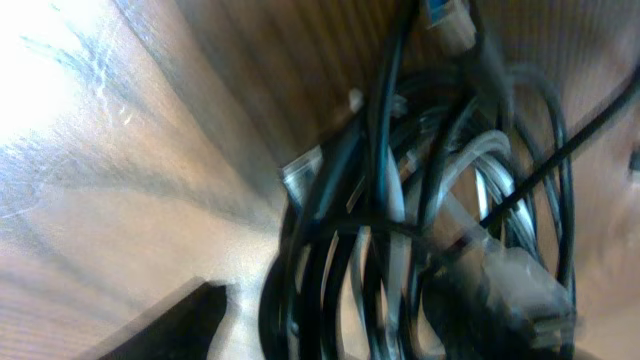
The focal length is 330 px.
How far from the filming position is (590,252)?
0.273 m

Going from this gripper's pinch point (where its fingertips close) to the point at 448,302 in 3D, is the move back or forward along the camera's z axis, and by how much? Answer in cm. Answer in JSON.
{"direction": "back", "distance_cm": 1.9}

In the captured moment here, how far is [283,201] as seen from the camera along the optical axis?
0.121 metres

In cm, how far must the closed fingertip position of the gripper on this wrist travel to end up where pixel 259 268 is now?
5.9

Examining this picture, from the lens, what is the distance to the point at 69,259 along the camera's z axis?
0.111 m

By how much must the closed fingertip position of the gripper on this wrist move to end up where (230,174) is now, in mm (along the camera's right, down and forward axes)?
(-29, -36, 10)

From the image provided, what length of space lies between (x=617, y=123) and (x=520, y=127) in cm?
6.1

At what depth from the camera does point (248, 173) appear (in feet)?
0.351

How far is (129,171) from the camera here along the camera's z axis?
3.69 inches

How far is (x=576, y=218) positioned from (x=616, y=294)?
1.176ft

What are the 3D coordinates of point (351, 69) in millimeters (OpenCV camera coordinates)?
(8, -31, 92)

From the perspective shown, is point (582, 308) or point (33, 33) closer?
point (33, 33)

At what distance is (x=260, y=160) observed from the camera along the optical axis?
10.5 cm

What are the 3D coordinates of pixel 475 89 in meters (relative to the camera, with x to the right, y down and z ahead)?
(0.049, -0.029, 0.104)

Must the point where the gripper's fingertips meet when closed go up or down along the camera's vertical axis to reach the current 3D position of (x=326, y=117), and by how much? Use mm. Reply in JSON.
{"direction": "up", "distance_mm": 53}

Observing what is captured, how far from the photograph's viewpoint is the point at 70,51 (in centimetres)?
7.0

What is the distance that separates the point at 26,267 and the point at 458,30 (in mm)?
155

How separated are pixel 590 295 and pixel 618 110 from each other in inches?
14.46

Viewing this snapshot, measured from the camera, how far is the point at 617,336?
0.616 meters

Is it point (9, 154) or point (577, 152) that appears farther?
point (577, 152)

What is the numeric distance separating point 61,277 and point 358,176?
0.368 feet

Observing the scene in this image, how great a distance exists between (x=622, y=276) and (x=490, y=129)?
1.327 feet

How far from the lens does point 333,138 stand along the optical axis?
4.08 inches

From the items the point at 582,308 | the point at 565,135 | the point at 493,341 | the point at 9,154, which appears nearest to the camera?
the point at 493,341

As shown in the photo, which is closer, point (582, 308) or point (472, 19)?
point (472, 19)

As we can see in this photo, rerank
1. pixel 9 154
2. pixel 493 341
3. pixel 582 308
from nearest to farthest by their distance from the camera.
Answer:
pixel 493 341 → pixel 9 154 → pixel 582 308

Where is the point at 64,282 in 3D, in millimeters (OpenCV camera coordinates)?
(-94, 37, 117)
